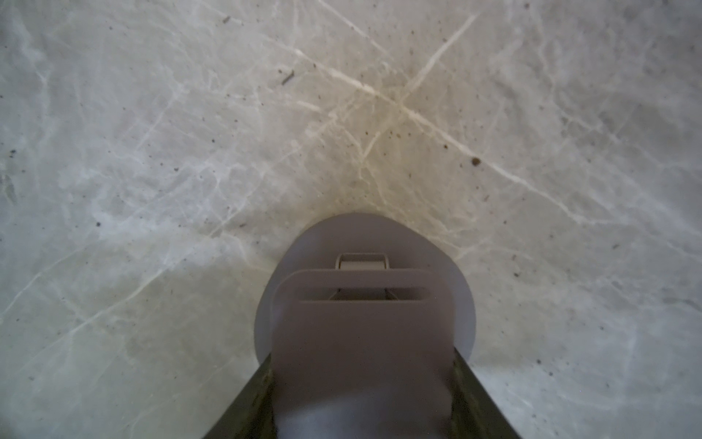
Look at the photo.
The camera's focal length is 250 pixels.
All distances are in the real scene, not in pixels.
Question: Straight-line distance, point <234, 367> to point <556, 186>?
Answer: 0.145 m

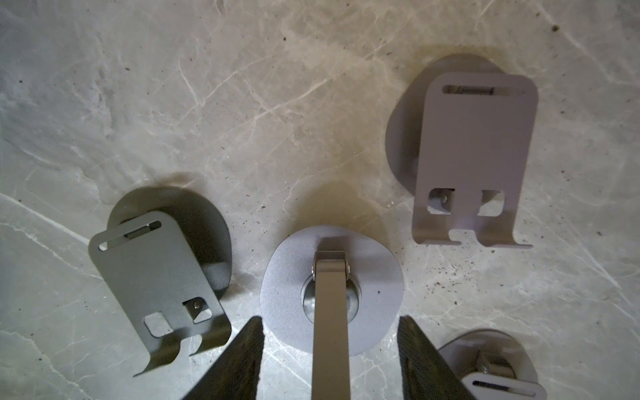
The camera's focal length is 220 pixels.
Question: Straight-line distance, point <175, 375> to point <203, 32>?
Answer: 0.222 m

